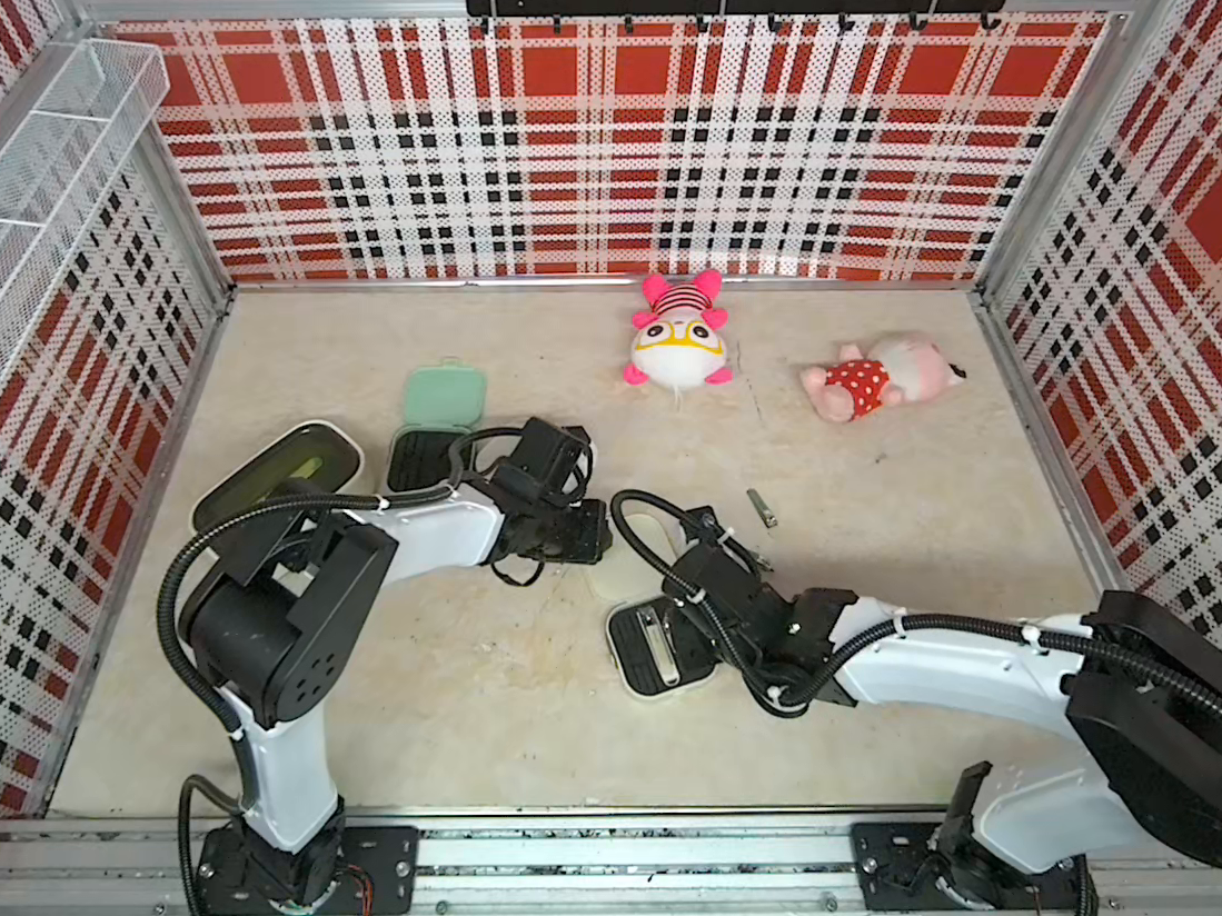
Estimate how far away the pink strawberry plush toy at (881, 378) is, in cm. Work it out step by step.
True size ≈ 20.3 cm
Opposite edges: (805, 394), (957, 361)
Size in the image = √((957 − 805)² + (394 − 361)²) = 156 px
Focal length ≈ 810 px
Depth = focal length × true size ÷ size in the image = 810 × 20.3 ÷ 156 = 105.4 cm
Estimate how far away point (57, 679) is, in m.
0.890
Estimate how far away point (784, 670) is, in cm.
62.6
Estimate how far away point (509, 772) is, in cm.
81.6
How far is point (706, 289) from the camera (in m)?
1.140
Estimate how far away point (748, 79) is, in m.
1.024
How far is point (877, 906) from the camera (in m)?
0.726
